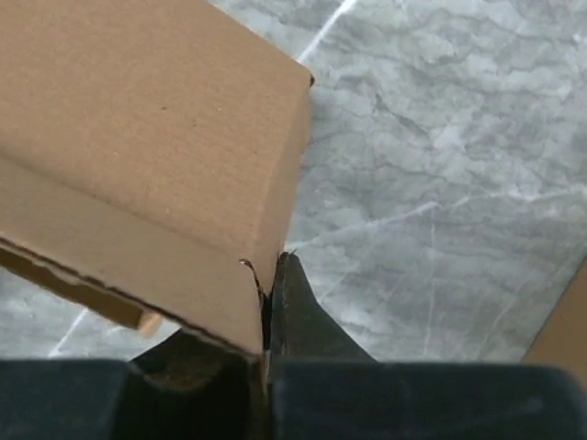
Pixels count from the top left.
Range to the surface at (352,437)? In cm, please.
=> 3.2 centimetres
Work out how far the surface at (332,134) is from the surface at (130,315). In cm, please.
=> 10.7 centimetres
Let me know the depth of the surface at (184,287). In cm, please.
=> 9.4 centimetres
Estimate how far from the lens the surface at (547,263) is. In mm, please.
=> 246 millimetres
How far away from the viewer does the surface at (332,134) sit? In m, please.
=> 0.230 metres
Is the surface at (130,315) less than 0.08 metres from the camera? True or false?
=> false
